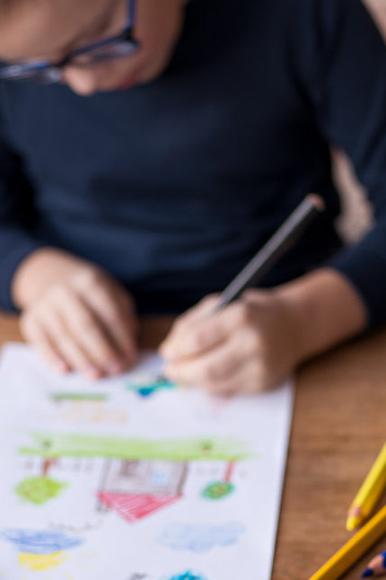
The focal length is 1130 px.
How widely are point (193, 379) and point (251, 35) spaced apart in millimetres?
379

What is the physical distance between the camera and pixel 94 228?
44.0 inches

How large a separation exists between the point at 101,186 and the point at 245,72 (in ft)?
0.58

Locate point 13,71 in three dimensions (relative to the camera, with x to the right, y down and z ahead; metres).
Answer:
(-0.14, -0.17, 0.89)

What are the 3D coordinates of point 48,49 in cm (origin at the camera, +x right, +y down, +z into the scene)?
(-11, -18, 86)

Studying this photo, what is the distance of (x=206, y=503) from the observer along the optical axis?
676 millimetres

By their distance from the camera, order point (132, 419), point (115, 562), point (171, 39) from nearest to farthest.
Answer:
1. point (115, 562)
2. point (132, 419)
3. point (171, 39)

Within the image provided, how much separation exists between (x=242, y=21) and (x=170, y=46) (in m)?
0.07

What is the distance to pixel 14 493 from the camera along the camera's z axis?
2.28 ft

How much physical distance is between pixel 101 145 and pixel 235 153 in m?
0.13

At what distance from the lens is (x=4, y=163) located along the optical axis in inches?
45.3

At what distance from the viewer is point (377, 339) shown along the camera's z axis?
868 mm

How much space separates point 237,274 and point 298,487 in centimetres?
44

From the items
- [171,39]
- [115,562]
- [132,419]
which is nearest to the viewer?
[115,562]

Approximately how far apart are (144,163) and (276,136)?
5.0 inches

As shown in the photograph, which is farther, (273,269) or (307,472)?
(273,269)

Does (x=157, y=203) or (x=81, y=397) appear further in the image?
(x=157, y=203)

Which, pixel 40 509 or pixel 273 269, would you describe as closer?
pixel 40 509

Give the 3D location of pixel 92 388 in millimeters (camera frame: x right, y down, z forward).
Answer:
(-73, 71, 815)

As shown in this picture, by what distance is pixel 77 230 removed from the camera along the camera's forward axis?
1.13 m

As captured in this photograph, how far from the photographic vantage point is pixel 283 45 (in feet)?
3.39

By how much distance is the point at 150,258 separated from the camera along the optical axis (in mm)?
1098

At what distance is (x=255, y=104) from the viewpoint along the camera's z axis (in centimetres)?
105
